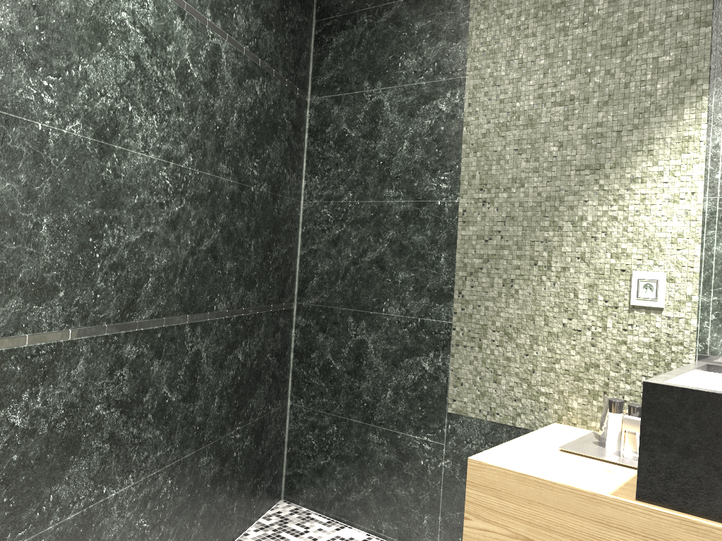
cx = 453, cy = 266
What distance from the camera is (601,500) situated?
66.6 inches

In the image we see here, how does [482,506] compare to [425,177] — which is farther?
[425,177]

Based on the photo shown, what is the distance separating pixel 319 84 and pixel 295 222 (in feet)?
2.48

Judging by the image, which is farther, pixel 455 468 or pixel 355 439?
pixel 355 439

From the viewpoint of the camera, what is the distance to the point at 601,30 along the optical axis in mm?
2421

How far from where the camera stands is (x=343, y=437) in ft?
10.2

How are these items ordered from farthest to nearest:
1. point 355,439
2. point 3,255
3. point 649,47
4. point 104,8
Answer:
1. point 355,439
2. point 649,47
3. point 104,8
4. point 3,255

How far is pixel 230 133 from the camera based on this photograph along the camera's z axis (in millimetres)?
2551

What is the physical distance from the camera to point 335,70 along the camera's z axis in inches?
128

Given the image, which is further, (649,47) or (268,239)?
(268,239)

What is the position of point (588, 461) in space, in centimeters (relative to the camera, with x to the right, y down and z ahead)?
(43, 63, 198)

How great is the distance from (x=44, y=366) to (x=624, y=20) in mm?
2256

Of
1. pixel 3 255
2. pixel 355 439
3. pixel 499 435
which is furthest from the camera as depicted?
pixel 355 439

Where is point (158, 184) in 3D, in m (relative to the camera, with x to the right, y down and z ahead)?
(-1.00, -0.28, 2.10)

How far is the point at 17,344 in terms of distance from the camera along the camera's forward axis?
1567 mm

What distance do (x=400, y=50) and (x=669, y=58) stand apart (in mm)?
1320

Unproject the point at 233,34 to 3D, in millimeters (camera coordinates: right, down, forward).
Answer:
(-901, -949, 2529)

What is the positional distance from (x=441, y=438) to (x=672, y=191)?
1455 millimetres

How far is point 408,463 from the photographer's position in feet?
9.44

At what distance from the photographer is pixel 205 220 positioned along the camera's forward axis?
2.41m

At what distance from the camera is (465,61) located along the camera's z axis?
2.78 meters

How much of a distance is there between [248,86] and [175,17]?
56 cm

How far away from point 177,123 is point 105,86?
14.5 inches
